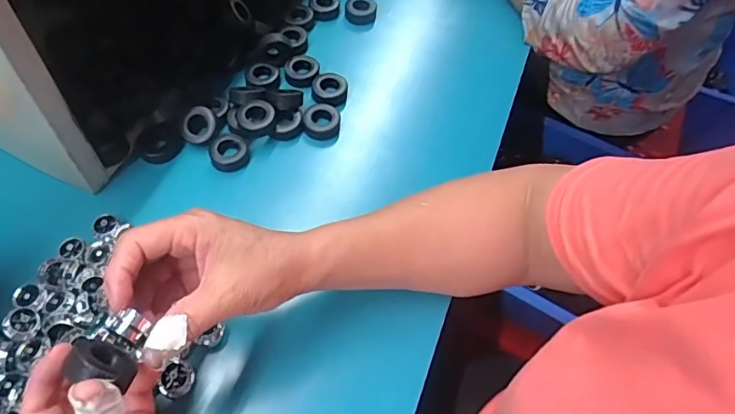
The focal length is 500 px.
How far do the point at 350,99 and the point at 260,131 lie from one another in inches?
4.34

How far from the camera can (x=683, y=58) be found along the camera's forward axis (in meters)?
0.742

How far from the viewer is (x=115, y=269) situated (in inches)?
10.85

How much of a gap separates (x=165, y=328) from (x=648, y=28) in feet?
1.791

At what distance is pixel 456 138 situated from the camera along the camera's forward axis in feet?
1.744

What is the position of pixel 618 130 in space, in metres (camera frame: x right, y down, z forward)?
(0.383, -0.122, 0.837)

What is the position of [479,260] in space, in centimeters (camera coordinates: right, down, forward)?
(7.8, 3.8, 38.2)

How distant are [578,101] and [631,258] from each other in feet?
1.806

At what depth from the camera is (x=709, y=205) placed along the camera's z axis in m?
0.266

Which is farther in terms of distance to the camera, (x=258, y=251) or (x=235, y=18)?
(x=235, y=18)

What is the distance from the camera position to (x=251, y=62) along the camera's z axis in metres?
0.534

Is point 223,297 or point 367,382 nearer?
point 223,297

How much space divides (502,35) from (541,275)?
0.331 m

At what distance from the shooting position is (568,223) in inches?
13.60

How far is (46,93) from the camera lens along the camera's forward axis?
0.339m

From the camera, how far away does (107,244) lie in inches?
15.81

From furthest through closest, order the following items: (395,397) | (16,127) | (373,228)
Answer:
(16,127) > (395,397) > (373,228)

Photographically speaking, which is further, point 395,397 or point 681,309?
point 395,397

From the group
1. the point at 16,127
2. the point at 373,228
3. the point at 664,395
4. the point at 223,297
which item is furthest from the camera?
the point at 16,127

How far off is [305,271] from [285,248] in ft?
0.066

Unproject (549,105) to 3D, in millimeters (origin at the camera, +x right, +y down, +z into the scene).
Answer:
(280, -161, 827)

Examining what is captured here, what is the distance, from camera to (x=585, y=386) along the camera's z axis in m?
0.287

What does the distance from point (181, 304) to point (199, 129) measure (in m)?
0.242
